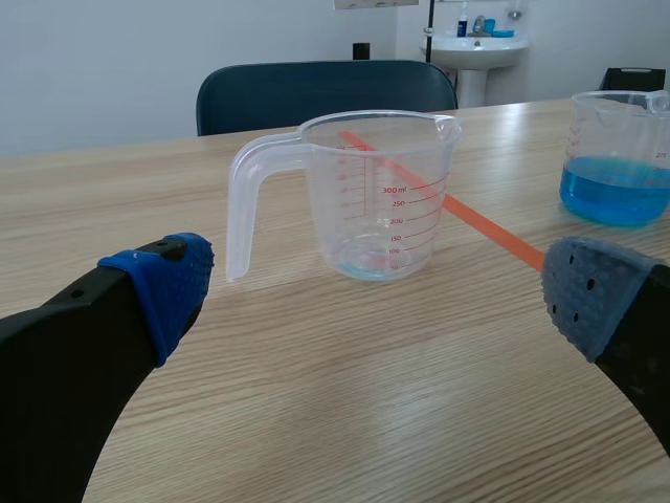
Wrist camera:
### What's the distance between point (282, 113) and point (85, 457)?
[A] 1.388 metres
[B] 0.644 metres
B

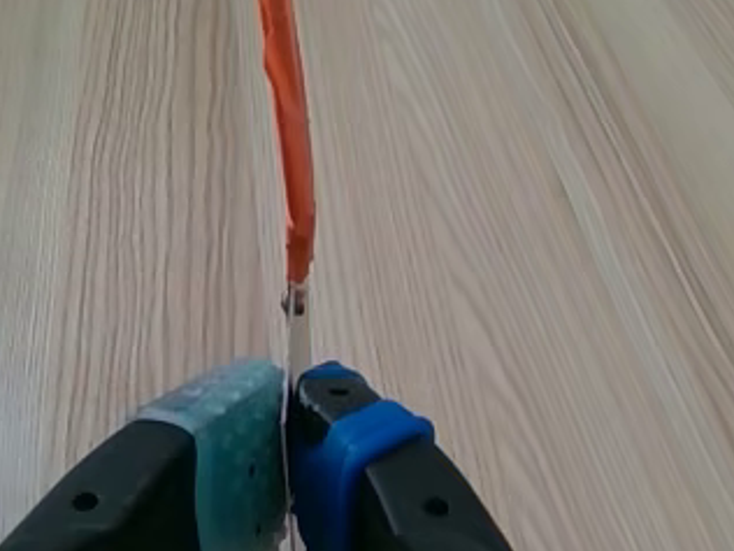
### What's the distance between point (403, 24) and point (400, 89)?
[A] 0.062 metres
[B] 0.112 metres
[C] 0.034 metres
A

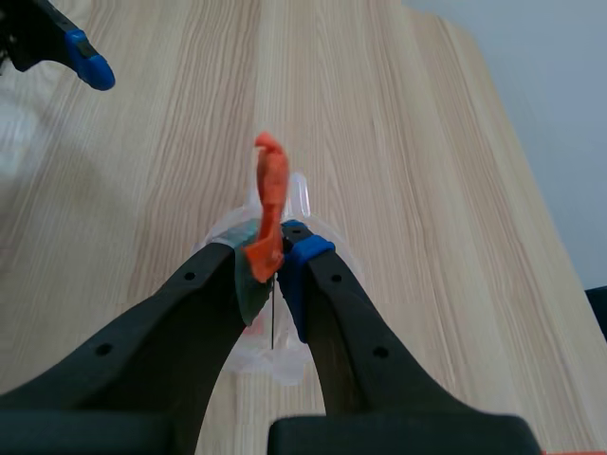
### What's the distance between point (593, 435) and point (32, 404)?
[A] 0.699 metres
[B] 0.442 metres
B

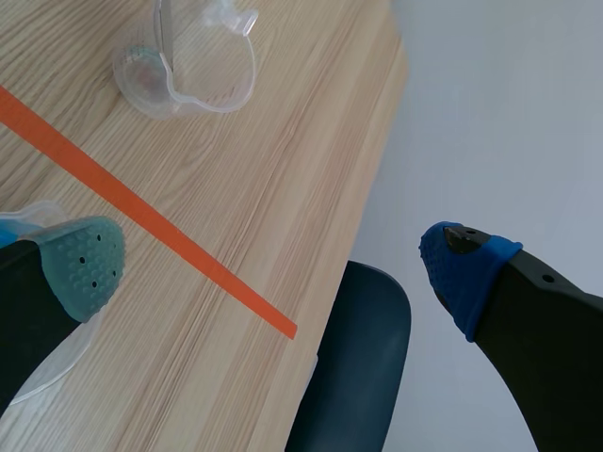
### What's the distance between point (363, 345) and point (88, 124)?
[A] 0.485 metres
[B] 0.897 metres
A

